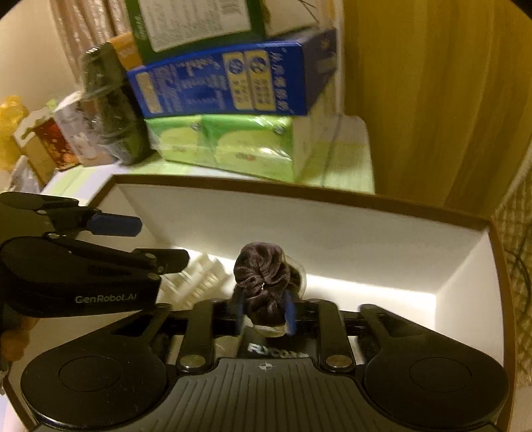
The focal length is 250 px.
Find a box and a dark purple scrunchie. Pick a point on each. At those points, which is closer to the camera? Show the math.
Box: at (281, 77), depth ≈ 22.3 cm
Dark purple scrunchie: at (261, 269), depth ≈ 12.4 cm
Depths: 12.4 < 22.3
Closer to the camera: dark purple scrunchie
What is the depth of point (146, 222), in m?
0.26
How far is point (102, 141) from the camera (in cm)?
37.2
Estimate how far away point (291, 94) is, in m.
0.24
